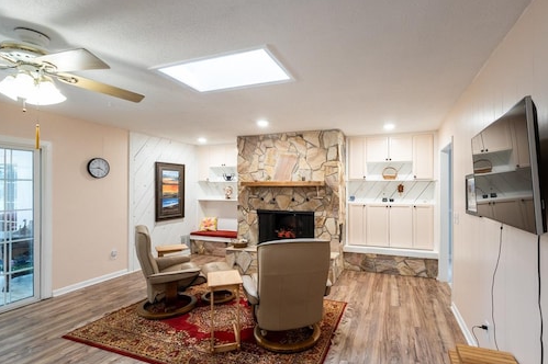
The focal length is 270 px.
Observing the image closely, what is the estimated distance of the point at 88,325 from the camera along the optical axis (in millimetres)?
2998

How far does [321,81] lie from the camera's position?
8.40ft

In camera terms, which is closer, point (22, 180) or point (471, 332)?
point (471, 332)

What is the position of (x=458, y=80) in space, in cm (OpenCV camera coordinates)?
(173, -94, 241)

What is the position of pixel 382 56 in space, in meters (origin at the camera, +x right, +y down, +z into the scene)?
(0.85, -0.96, 2.04)

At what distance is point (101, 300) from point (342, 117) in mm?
4111

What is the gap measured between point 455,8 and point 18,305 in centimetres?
534

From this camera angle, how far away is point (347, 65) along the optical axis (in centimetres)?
220

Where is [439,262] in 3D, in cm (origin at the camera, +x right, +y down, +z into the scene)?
(273, 133, 410)

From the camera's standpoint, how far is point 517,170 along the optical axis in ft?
3.75

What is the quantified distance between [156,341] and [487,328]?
2.93m

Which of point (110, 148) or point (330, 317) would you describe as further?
point (110, 148)

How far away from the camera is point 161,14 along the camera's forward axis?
169 cm

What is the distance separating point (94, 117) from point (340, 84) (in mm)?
3644

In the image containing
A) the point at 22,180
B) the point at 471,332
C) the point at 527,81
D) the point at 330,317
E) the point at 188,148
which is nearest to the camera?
the point at 527,81

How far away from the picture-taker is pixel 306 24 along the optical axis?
5.57ft

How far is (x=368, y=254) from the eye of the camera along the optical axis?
4686 mm

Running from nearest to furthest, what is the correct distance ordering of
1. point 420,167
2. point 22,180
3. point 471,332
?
point 471,332 < point 22,180 < point 420,167

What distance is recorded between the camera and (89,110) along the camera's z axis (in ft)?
12.6

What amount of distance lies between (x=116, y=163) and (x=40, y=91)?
3086 millimetres

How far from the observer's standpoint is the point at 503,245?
167cm

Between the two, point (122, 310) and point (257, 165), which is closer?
point (122, 310)

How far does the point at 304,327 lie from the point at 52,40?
313 cm
